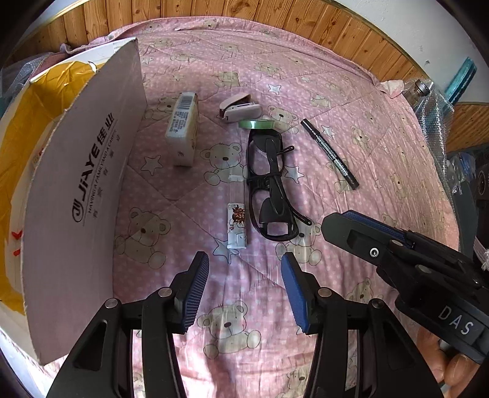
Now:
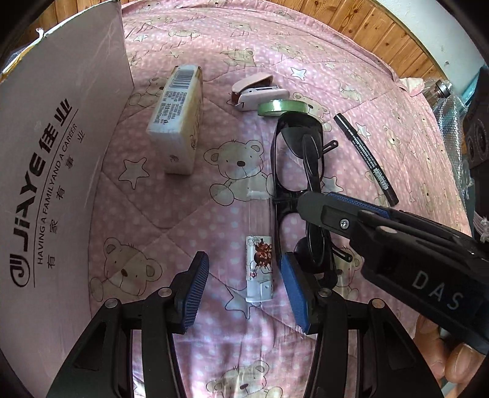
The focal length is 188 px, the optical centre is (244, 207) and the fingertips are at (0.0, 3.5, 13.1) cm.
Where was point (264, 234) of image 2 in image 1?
[239, 202]
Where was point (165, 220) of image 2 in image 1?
[174, 195]
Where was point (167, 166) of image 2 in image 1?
[176, 160]
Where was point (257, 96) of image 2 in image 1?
[238, 111]
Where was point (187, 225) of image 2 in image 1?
[188, 197]
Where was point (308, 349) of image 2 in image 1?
[279, 296]
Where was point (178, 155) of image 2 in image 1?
[183, 152]
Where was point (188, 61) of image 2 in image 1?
[187, 84]
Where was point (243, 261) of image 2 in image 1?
[225, 220]
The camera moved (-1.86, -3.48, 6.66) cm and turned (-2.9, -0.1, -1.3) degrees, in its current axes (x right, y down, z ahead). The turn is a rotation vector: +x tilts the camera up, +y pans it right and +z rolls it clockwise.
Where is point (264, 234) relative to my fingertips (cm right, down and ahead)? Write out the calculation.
Match in image 1: (239, 202)
Lens distortion: small
Corrected for the turn = (239, 202) rotated by (2.9, 0.1, 1.3) degrees = (240, 192)
Parallax in y = 192 - 234 = -42 px
Pixels from centre = 192 - 207 = -15 px
Depth = (focal length * move down - pixels from centre * move ahead) / parallax = (188 * (-3.48) - (-15) * 6.66) / (-42) = (-654.24 - (-99.9)) / (-42) = -554.34 / (-42) = 13.2 cm
Right of the camera = (x - centre x) * depth / focal length = (264 - 244) * 13.2 / 188 = 1.4 cm
Down from the camera = (y - centre y) * depth / focal length = (234 - 207) * 13.2 / 188 = 1.9 cm
Offset = (right, down, depth) - fingertips = (1.4, 1.9, 13.2) - (0.0, 3.5, 13.1) = (1.4, -1.6, 0.1) cm
If I closed now, would that point be between the fingertips? maybe
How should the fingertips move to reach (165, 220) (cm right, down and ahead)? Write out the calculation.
Match in image 1: (174, 195)
Lens distortion: too large to triangulate
Estimated depth ≈ 12.9 cm
Right of the camera ≈ -5.8 cm
Down from the camera ≈ 1.0 cm
Offset = (right, down, depth) - fingertips = (-5.8, 1.0, 12.9) - (0.0, 3.5, 13.1) = (-5.8, -2.5, -0.2) cm
If I closed now, would that point be between the fingertips? no
